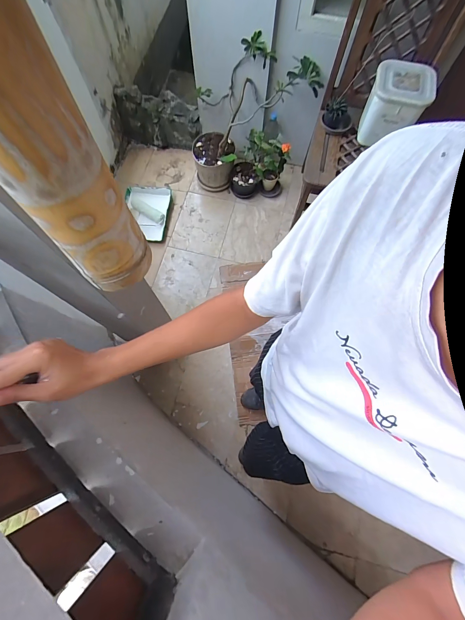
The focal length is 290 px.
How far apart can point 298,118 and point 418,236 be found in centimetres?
164.8

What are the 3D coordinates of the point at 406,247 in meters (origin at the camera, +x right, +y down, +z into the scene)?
(0.124, -0.045, 0.204)

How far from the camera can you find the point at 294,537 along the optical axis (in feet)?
3.777

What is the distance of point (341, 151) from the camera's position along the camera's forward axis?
1.266 m

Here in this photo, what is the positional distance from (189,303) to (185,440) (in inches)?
26.83

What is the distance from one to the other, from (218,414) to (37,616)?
1171 millimetres

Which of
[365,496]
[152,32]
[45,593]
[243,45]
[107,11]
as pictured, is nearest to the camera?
[45,593]

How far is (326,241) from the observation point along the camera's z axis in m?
0.264

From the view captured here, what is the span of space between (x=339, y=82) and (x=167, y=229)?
109.9cm

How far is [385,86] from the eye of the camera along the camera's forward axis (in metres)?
1.063

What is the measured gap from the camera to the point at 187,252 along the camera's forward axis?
5.428ft

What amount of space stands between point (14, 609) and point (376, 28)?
65.32 inches

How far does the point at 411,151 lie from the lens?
197 millimetres

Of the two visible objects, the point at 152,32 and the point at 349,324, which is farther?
the point at 152,32

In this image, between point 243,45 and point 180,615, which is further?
point 243,45

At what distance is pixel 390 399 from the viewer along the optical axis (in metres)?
0.254

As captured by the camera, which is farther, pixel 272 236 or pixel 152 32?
pixel 152 32

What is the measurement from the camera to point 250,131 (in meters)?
1.611

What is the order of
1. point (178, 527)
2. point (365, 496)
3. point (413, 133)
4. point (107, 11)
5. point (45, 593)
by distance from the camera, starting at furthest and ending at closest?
1. point (107, 11)
2. point (178, 527)
3. point (365, 496)
4. point (45, 593)
5. point (413, 133)

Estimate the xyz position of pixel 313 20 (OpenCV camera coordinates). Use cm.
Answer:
(32.8, -117.1, 115.3)

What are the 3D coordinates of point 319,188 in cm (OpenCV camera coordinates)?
(37.7, -52.9, 124.3)

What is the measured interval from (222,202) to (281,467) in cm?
152.9

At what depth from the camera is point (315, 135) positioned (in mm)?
1282
